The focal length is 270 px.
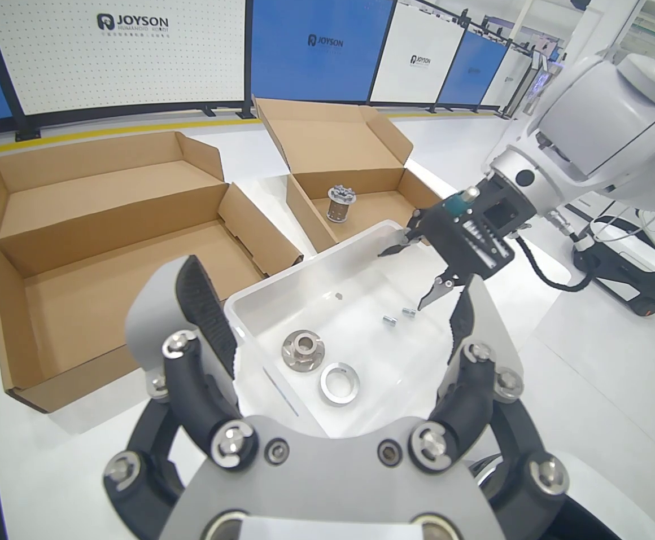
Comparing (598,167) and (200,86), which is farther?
(200,86)

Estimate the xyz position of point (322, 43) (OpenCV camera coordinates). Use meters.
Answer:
(-0.038, -1.576, 1.794)

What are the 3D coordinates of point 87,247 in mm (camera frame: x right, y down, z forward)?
(-350, -32, 372)

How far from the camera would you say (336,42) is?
1.84 metres

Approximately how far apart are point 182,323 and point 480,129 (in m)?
4.06

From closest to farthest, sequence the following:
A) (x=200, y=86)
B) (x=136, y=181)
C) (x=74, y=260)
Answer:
(x=74, y=260) → (x=136, y=181) → (x=200, y=86)

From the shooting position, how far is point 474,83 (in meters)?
3.15

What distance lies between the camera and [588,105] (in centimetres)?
20.1

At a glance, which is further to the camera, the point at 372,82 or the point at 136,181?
the point at 372,82

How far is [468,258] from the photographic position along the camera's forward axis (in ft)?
0.65

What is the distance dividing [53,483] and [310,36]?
2.33 metres

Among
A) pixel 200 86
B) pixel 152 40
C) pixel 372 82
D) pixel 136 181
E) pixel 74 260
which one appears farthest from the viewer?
pixel 372 82

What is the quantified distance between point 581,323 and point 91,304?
191.2 cm

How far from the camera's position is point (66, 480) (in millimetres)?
230

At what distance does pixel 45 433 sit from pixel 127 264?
0.23 metres

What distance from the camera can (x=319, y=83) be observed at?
1.99 m

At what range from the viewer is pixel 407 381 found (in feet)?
1.22

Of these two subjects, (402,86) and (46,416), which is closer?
(46,416)

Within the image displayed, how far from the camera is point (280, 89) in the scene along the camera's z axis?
6.128 feet

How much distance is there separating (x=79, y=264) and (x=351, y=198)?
0.45 metres

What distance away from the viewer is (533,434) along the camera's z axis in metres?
0.07

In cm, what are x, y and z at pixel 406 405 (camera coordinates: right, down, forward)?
(10.2, 17.6, 35.0)

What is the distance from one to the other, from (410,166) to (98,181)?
2.519ft
